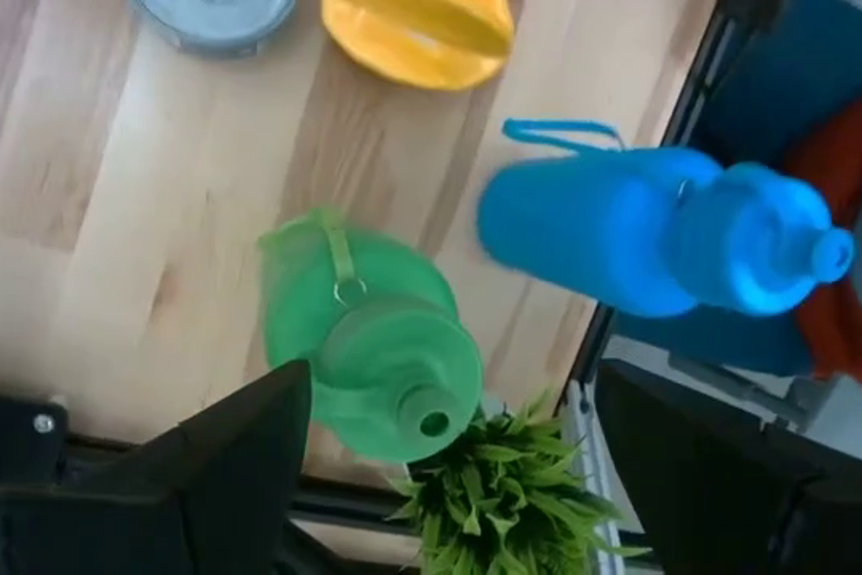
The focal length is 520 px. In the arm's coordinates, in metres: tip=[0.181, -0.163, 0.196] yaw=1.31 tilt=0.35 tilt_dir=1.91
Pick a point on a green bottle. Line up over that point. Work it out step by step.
Green bottle: pixel (375, 360)
Spot straight below the gripper: (423, 351)
Gap right in the image ≈ -0.012 m
Gap up in the image ≈ -0.003 m
Image right, in the arm's axes = (cos(yaw), sin(yaw)) = (cos(1.31), sin(1.31)) = (0.258, 0.966)
Image up, in the arm's axes = (-sin(yaw), cos(yaw)) = (-0.966, 0.258)
Move = gap right × image right + gap up × image up = -0.012 × (0.258, 0.966) + (-0.003) × (-0.966, 0.258) = (0.000, -0.012) m
Goal = tip + move = (0.181, -0.163) + (0.000, -0.012) = (0.181, -0.175) m
Distance to move = √(0.000² + (-0.012)²) = 0.012 m
Lined up to begin with (within 0.02 m)? 0.012 < 0.02, so yes
